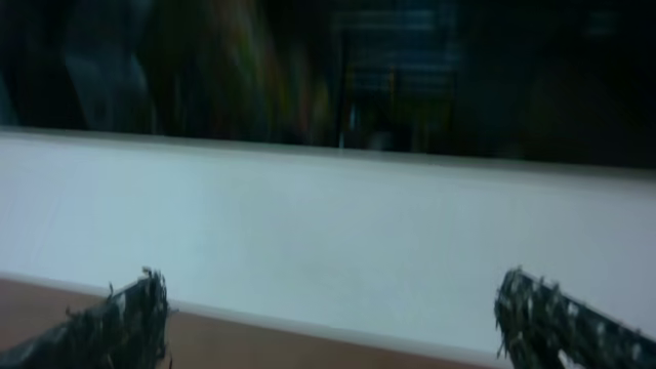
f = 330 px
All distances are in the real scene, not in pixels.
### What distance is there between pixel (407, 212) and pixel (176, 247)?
0.512 m

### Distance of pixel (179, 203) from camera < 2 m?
Yes

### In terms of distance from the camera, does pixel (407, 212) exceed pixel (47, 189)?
No

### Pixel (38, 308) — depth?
0.694 m

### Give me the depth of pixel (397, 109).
0.701 m

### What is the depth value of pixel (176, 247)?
0.747 m

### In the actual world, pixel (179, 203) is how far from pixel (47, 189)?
0.361 m

